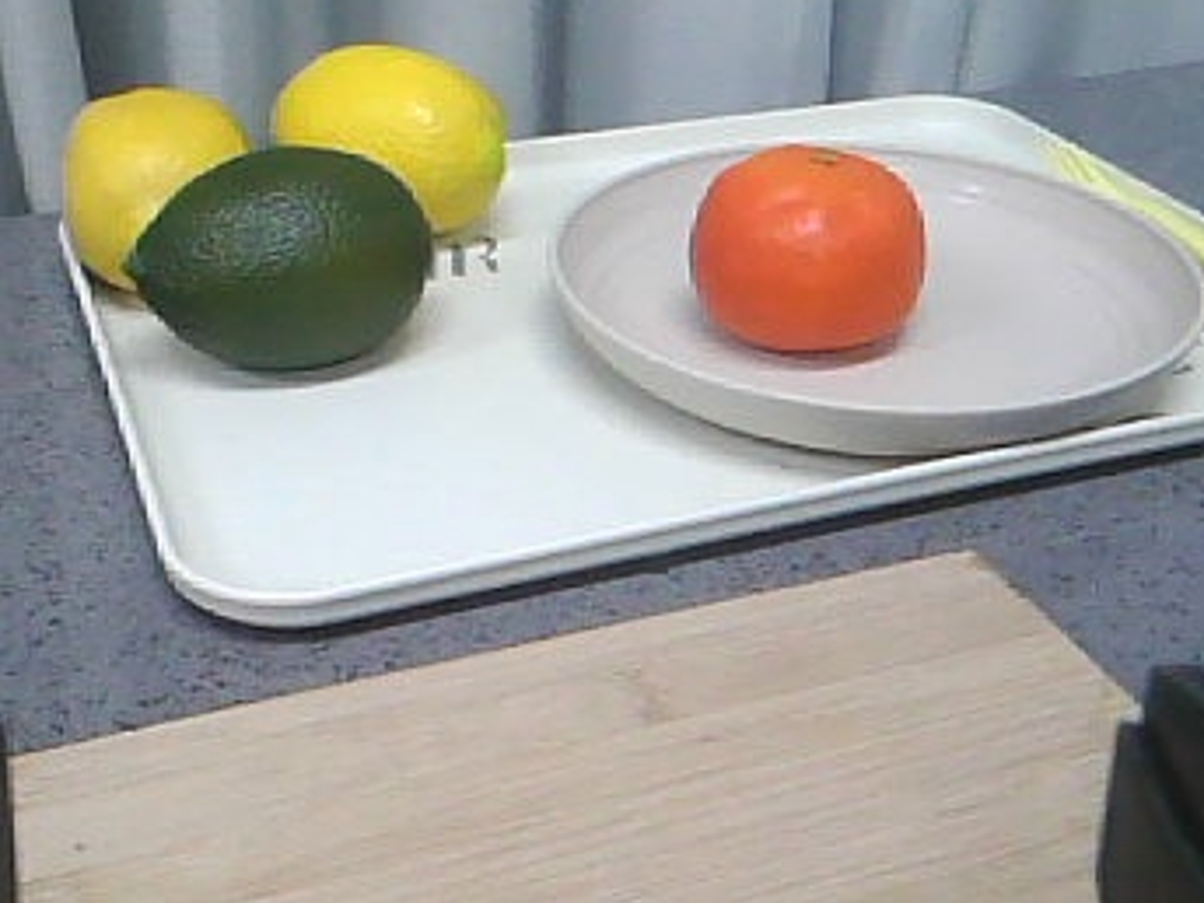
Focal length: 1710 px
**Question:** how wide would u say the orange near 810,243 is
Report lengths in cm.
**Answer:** 6.8 cm

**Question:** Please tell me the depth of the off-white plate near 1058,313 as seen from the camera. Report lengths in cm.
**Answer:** 55.6 cm

